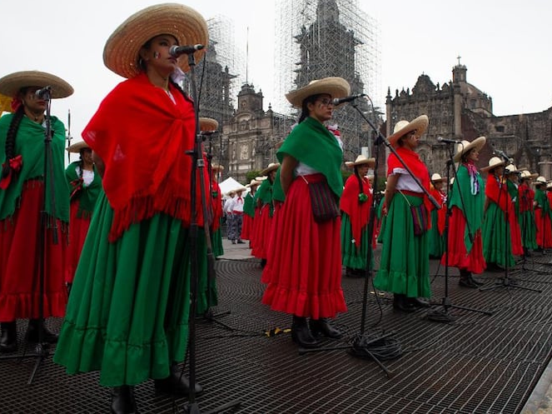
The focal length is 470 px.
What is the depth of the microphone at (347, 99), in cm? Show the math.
Edge pixels: (332, 102), (365, 96)
Actual span across the line of sight: about 25.4 cm
Span in pixels = sqrt((365 - 332)^2 + (102 - 96)^2) = 34 px
Distance = focal length * actual span / span in pixels = 470 * 25.4 / 34 = 351.1 cm
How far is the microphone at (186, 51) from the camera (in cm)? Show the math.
Edge pixels: (169, 51), (203, 49)
Actual span across the line of sight: about 16.6 cm
Span in pixels = sqrt((203 - 169)^2 + (51 - 49)^2) = 34 px
Distance = focal length * actual span / span in pixels = 470 * 16.6 / 34 = 229.5 cm
